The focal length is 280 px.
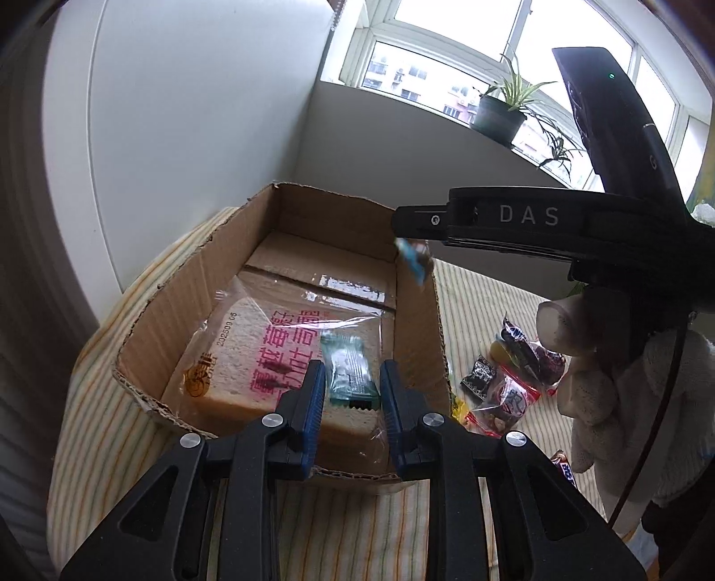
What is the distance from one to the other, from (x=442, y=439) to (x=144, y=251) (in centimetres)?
26.1

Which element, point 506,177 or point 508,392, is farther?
point 506,177

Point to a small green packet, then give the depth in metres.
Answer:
(351, 380), 0.114 metres

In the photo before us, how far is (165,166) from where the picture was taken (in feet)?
0.601

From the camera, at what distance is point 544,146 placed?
1.141 meters

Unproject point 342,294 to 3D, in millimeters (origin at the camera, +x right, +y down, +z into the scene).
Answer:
(-9, -2, 257)

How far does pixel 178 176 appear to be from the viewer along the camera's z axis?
0.689 feet

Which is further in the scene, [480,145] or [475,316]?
[480,145]

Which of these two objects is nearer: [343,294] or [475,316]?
[343,294]

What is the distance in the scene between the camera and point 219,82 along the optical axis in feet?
0.654

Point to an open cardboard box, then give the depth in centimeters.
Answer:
[148, 322], 11.9 centimeters

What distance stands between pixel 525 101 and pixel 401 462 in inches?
34.00

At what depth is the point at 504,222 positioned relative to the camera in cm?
7.6

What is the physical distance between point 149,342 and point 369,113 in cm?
67.6

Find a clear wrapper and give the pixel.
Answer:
(413, 262)

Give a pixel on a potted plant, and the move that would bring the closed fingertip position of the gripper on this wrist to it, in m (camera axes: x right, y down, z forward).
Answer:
(496, 116), offset (0.384, -0.512, 0.409)

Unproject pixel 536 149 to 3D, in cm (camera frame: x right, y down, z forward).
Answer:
(107.5, -85.9, 117.1)

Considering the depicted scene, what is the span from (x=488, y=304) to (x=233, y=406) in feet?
1.021

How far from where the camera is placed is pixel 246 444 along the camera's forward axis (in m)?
0.067

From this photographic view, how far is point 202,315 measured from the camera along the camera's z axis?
0.613 feet

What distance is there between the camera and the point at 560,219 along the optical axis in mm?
62
